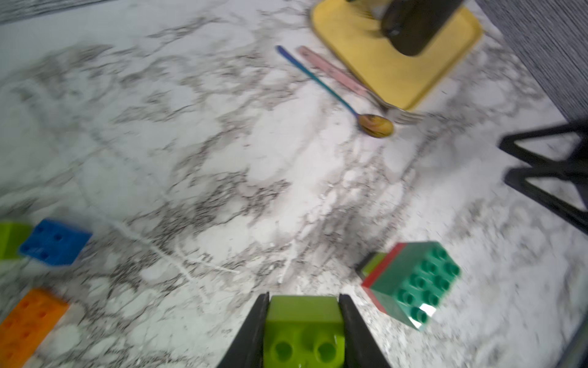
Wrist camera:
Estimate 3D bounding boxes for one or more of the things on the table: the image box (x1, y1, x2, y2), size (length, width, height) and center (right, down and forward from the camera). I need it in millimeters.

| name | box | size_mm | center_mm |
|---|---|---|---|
| spoon with blue handle | [276, 46, 394, 138] | [196, 27, 18] | [52, -121, 289] |

